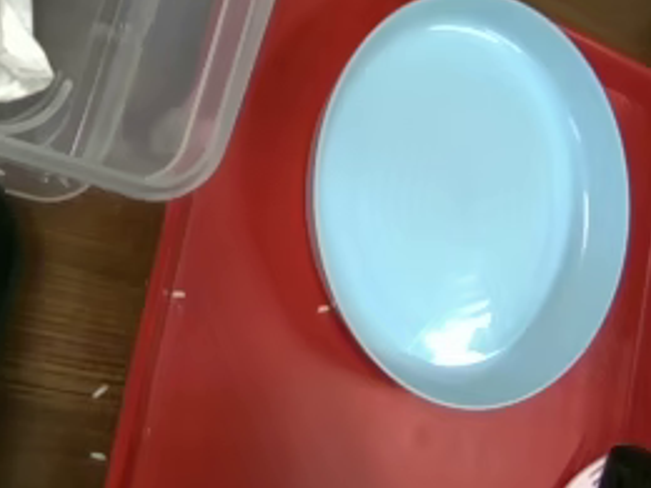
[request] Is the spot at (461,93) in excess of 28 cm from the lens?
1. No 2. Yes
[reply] 2
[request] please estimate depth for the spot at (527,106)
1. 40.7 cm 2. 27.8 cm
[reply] 1
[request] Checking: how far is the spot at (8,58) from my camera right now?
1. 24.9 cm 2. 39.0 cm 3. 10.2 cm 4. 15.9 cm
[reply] 1
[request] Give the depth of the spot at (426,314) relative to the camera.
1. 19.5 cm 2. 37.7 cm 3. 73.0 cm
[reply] 2
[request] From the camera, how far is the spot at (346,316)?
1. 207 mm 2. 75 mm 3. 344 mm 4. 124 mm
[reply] 3
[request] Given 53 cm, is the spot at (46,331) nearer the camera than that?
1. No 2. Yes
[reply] 2
